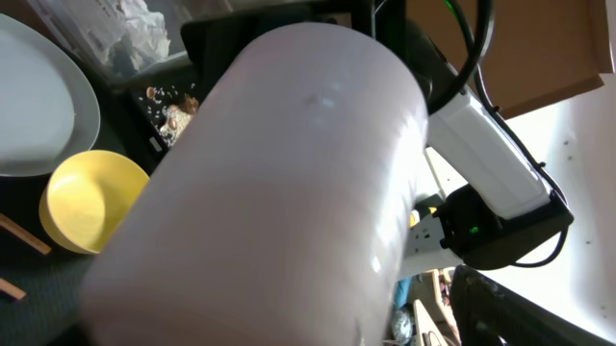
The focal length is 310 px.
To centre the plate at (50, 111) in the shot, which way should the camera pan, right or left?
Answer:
Left
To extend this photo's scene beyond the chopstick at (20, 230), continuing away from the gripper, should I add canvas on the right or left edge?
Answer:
Left
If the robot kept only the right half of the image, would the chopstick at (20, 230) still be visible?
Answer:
No
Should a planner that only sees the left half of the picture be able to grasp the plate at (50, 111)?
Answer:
Yes
